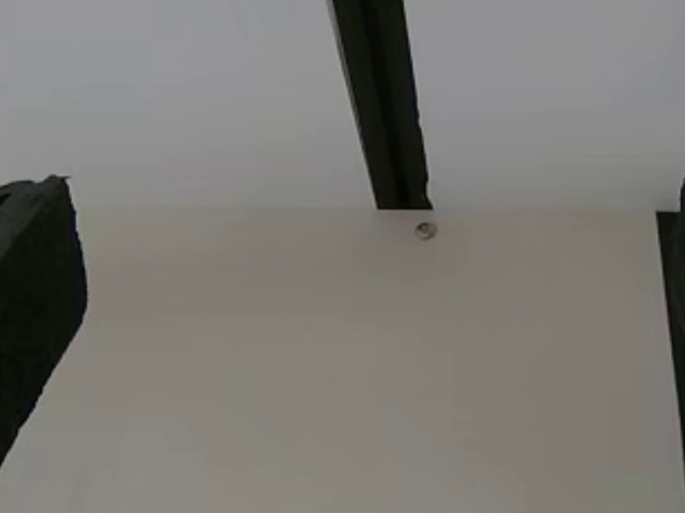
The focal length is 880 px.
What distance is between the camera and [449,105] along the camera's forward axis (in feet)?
1.747

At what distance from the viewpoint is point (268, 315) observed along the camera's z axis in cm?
59.8

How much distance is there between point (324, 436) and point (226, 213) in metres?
0.191

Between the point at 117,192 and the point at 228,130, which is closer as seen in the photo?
the point at 228,130

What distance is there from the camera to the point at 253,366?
0.579 m

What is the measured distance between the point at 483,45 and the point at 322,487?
10.62 inches

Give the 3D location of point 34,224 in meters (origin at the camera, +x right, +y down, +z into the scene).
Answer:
(-0.035, -0.004, 0.105)

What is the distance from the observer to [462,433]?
52.9 centimetres

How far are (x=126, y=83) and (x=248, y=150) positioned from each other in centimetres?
9.0

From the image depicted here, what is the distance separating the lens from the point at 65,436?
576 mm

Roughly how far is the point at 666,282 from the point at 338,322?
215 millimetres

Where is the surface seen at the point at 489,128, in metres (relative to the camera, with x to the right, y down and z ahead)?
(0.093, -0.081, 0.545)

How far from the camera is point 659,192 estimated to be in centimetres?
57.3

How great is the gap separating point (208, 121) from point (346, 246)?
0.418 ft

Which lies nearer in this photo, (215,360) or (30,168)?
(215,360)

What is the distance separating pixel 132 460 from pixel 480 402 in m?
0.211

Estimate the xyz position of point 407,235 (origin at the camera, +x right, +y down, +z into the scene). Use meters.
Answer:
(0.046, -0.015, 0.614)

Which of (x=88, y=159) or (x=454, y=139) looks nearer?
(x=454, y=139)

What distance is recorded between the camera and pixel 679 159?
542mm

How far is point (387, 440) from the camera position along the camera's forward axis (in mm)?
535

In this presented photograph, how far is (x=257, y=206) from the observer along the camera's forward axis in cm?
65.0
